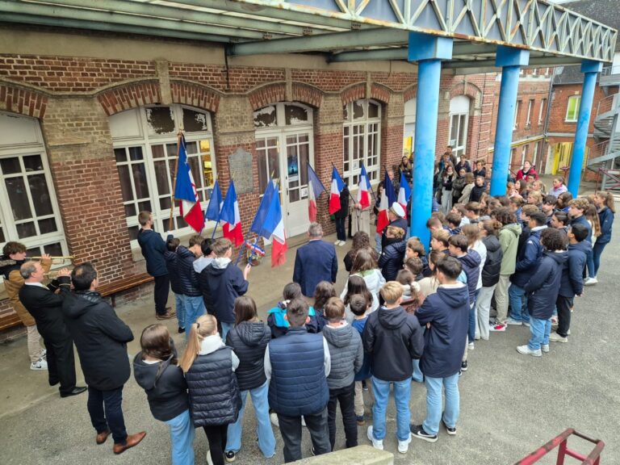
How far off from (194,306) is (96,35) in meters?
4.36

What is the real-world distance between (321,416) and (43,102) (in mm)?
5706

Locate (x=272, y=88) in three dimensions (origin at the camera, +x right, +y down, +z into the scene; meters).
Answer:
(-0.79, -3.05, 8.45)

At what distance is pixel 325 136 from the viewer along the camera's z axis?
988cm

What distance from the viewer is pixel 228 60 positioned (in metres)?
7.66

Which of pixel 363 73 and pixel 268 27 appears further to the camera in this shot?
pixel 363 73

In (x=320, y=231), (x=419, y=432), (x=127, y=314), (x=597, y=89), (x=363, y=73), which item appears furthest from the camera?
(x=597, y=89)

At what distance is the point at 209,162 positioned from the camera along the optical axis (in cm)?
808

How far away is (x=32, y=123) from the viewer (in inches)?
233

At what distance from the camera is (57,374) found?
4867 millimetres

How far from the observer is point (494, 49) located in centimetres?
802

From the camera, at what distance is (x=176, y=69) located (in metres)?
6.93

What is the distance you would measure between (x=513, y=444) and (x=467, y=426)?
43cm

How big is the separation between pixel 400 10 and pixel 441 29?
0.96 m

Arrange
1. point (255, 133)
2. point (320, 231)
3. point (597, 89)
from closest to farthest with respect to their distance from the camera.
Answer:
point (320, 231) < point (255, 133) < point (597, 89)

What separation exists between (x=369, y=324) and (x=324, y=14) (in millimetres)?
3156

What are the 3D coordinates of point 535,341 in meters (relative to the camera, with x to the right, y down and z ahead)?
(3.03, 1.47, 5.37)

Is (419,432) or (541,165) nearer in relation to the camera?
(419,432)

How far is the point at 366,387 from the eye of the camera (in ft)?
15.8

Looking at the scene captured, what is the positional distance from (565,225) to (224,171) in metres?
6.04

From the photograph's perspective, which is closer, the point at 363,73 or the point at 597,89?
the point at 363,73

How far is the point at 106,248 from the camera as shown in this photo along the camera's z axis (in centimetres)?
671

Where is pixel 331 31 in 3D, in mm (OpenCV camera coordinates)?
(341, -3193, 6359)
